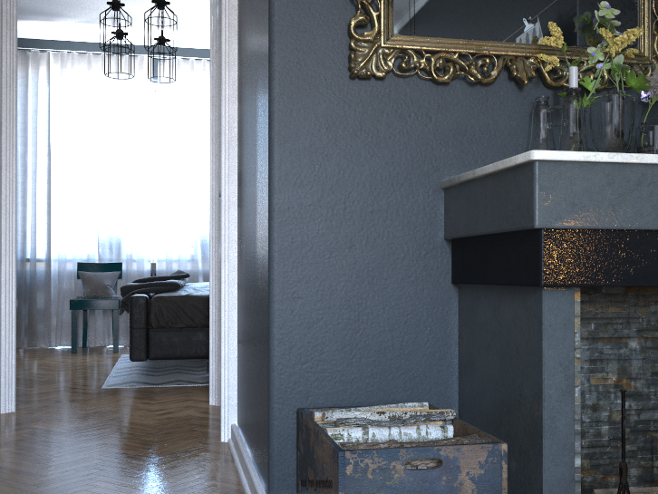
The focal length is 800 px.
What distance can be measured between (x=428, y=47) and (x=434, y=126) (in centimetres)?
23

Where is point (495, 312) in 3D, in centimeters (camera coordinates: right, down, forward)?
(43, 17, 208)

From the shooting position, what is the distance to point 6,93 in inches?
161

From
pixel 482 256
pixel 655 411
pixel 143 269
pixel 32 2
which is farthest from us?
pixel 143 269

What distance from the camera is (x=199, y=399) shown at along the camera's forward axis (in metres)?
4.45

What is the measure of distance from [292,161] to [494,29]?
73 cm

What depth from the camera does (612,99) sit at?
7.30ft

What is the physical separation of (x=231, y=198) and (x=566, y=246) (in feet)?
5.95

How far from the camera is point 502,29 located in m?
2.39

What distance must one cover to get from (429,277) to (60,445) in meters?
1.81

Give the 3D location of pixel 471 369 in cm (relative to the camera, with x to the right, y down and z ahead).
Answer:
(40, 34, 224)

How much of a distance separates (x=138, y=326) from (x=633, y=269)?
3.68m

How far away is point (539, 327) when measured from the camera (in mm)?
1829

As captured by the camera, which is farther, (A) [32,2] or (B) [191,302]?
(A) [32,2]

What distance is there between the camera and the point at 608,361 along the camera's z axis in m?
2.40

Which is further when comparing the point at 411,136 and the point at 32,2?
the point at 32,2

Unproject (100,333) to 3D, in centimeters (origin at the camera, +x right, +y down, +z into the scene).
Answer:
(-217, 82, 765)

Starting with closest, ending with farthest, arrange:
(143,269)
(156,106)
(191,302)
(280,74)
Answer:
(280,74) < (191,302) < (143,269) < (156,106)

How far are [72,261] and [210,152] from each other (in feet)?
12.5

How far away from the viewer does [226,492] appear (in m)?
2.55

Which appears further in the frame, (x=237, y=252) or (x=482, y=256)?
(x=237, y=252)

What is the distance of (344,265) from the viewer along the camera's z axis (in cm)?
230

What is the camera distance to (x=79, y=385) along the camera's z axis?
5.00 meters
